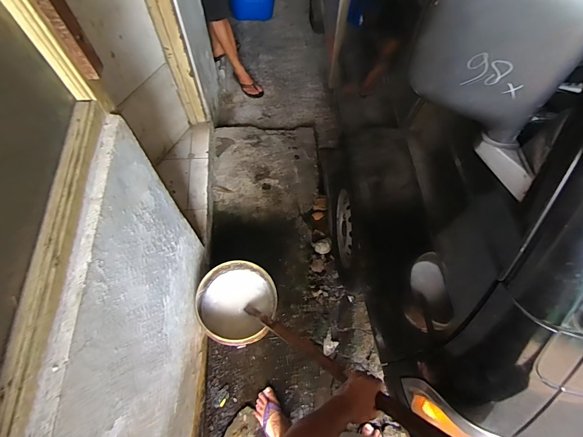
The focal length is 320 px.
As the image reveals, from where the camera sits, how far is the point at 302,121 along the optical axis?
6.945 feet

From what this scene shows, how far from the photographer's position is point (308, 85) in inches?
87.74

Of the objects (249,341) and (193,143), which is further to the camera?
(193,143)

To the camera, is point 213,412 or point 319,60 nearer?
point 213,412

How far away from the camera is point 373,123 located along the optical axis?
4.301ft

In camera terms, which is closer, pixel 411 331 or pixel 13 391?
pixel 13 391

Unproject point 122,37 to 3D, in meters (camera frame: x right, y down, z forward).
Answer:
(-0.599, -0.642, 1.137)

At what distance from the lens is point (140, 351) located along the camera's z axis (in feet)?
2.37

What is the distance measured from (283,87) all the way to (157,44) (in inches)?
42.61

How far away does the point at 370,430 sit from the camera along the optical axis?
1.28 metres

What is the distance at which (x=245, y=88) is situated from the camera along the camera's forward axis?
220.7 centimetres

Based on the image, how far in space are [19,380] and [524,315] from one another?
658mm

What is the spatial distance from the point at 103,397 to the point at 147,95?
3.965 ft

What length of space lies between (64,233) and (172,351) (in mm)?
557

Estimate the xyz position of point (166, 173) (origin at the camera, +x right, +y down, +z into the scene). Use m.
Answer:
(-0.593, -0.215, 1.520)

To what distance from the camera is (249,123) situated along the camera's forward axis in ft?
6.80

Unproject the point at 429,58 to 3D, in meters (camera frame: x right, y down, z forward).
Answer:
(0.150, -0.174, 0.349)

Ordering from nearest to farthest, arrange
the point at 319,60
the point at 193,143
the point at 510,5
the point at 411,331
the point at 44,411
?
the point at 510,5 → the point at 44,411 → the point at 411,331 → the point at 193,143 → the point at 319,60

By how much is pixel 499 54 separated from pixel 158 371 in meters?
0.93

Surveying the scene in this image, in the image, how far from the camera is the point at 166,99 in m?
1.48

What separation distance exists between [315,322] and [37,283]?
3.965 feet

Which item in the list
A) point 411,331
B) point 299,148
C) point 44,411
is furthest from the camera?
point 299,148

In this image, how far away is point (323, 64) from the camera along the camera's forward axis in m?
2.23
